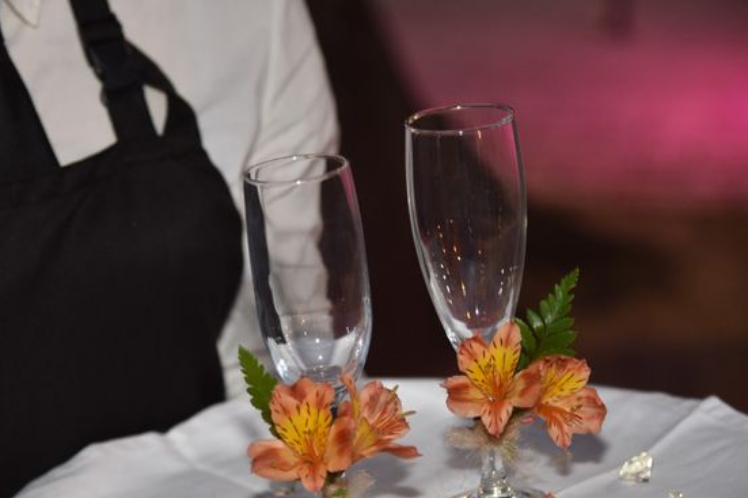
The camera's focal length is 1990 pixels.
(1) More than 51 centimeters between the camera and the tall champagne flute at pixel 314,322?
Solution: yes
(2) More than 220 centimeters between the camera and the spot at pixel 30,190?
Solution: no
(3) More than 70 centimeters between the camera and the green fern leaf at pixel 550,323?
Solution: yes
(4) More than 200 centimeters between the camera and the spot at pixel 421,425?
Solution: no
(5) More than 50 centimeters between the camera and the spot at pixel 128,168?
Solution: yes
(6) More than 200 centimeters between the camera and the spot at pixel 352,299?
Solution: no
